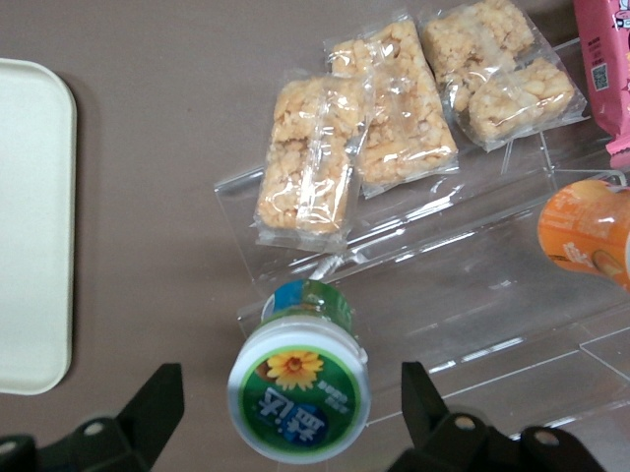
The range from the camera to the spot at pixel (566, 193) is 0.200 m.
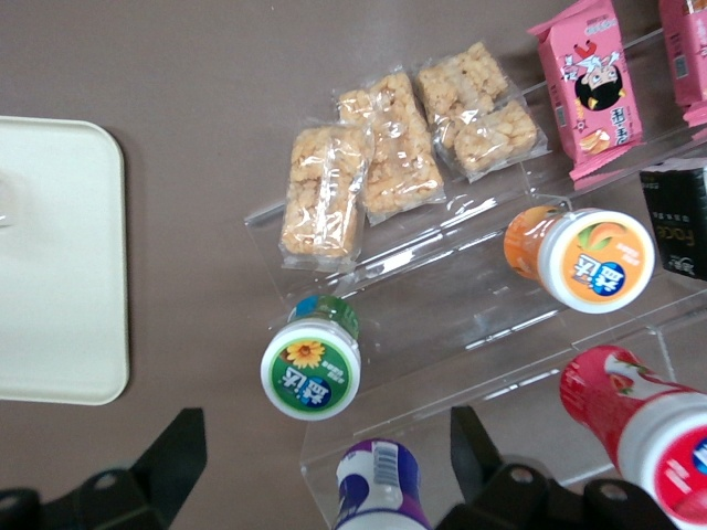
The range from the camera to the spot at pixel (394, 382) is 0.413 m.
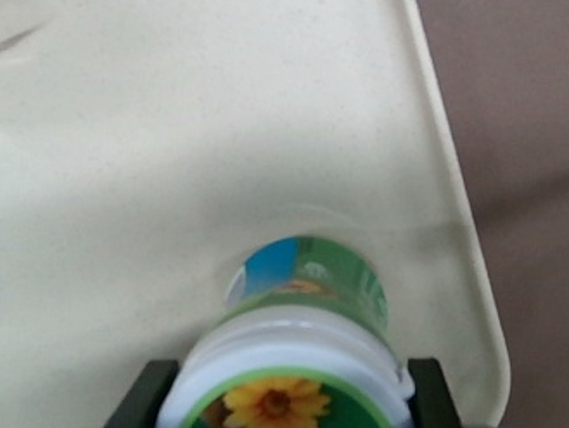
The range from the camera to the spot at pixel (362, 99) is 0.202 m.
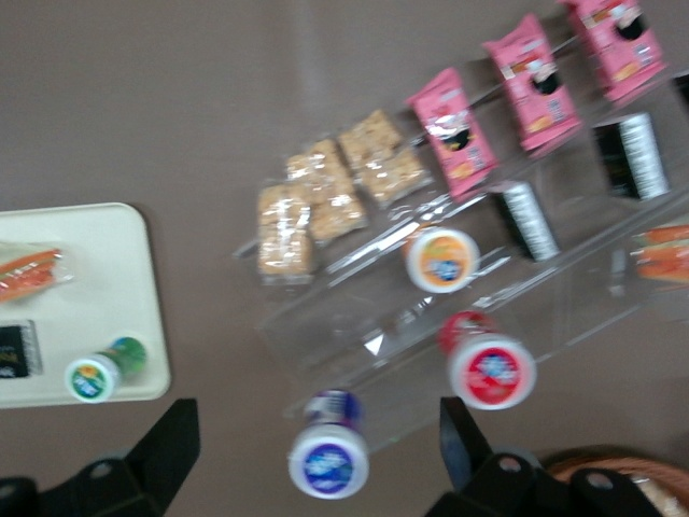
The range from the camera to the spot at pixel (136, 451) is 0.107 m.
